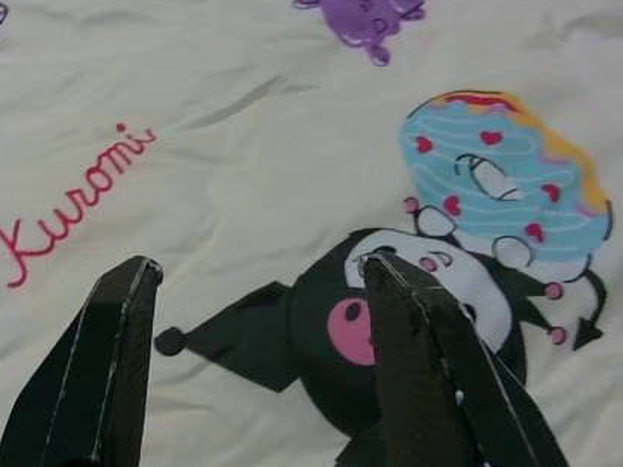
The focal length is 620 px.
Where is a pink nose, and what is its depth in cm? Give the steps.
Pixel: (350, 321)
Edges: (345, 300), (355, 363)
Apparent size = sqrt((355 - 345)^2 + (363 - 300)^2) = 64 px
True size: about 3.4 cm
Distance = focal length * true size / apparent size = 620 * 3.4 / 64 = 32.9 cm
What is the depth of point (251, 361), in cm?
33.5
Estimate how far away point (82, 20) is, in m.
0.47
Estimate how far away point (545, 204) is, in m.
0.38
